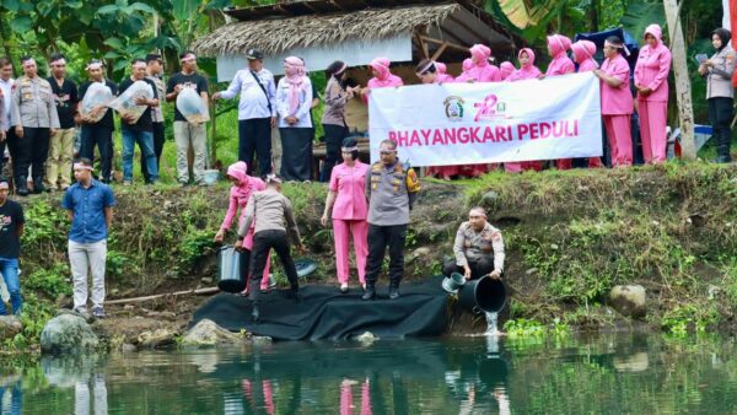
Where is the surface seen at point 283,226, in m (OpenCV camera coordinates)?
(-1.01, 0.22, 16.39)

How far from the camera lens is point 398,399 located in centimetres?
1102

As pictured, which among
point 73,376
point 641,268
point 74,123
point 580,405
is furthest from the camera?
point 74,123

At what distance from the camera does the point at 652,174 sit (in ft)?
56.3

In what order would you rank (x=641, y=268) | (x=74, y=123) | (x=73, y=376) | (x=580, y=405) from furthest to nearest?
(x=74, y=123), (x=641, y=268), (x=73, y=376), (x=580, y=405)

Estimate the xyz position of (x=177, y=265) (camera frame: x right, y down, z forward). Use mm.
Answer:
(-2513, 768, 18266)

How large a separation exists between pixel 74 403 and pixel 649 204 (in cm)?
818

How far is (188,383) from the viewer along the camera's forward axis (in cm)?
1236

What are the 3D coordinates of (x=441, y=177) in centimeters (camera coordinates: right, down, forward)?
(99, -41, 1883)

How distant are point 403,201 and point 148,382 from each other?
4.49 m

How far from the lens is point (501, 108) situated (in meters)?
18.1

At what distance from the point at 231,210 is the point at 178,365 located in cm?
360

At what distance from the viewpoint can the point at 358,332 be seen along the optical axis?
15961 mm

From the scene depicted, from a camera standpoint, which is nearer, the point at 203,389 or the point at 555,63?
the point at 203,389

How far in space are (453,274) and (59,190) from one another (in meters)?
6.47

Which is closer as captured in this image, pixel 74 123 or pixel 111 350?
pixel 111 350

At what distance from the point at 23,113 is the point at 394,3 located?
581cm

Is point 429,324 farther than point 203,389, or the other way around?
point 429,324

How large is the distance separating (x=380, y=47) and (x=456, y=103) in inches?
89.9

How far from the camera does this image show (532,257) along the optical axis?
661 inches

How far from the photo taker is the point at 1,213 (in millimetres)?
16391

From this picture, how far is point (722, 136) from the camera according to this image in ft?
57.8

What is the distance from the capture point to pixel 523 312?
16.2 meters
